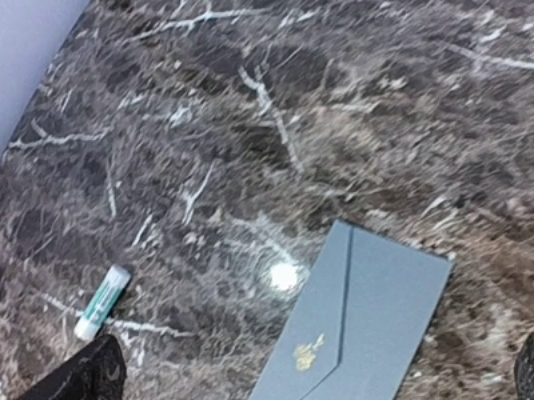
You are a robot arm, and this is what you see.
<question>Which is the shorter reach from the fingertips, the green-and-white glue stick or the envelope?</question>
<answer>The envelope.</answer>
